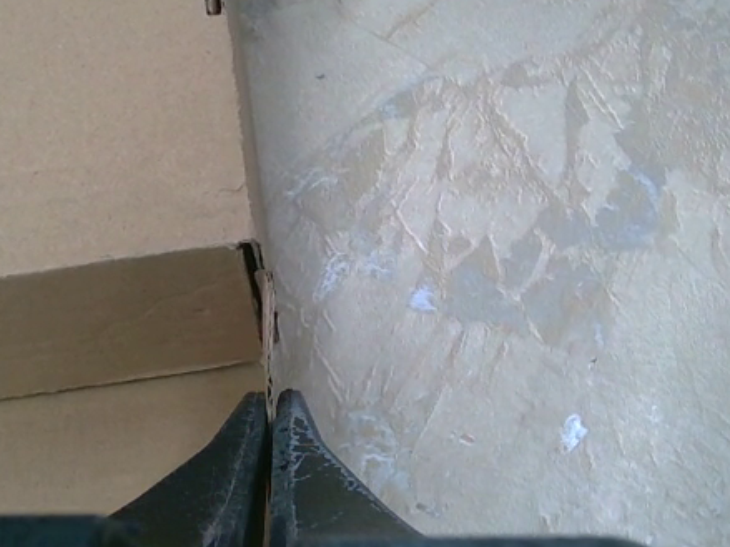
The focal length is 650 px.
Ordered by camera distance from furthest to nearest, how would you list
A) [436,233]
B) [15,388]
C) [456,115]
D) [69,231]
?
[456,115], [436,233], [15,388], [69,231]

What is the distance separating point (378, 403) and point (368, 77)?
0.113 meters

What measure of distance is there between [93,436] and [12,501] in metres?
0.026

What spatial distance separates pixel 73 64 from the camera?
0.456ft

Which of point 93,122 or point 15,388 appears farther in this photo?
point 15,388

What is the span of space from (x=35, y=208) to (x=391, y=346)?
0.327 feet

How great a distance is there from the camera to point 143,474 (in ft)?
0.533

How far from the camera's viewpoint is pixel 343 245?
196 millimetres

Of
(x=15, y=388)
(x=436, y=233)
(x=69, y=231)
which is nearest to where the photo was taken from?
(x=69, y=231)

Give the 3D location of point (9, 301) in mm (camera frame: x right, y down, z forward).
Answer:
(-72, 6, 126)

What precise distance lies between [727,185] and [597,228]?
4.6 centimetres

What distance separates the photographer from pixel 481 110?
0.221m

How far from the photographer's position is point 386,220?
0.200 m

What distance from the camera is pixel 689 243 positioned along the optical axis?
0.203 meters

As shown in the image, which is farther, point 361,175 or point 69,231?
point 361,175

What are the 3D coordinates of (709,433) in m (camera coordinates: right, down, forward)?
(0.092, 0.043, 0.178)

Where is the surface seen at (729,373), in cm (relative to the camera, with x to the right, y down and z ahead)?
(10.0, 2.8, 18.6)

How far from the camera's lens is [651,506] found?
169mm

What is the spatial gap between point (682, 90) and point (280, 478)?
203 mm

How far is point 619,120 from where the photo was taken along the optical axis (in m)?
0.222

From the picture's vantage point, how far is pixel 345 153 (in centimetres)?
21.0

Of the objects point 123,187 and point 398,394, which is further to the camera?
point 398,394
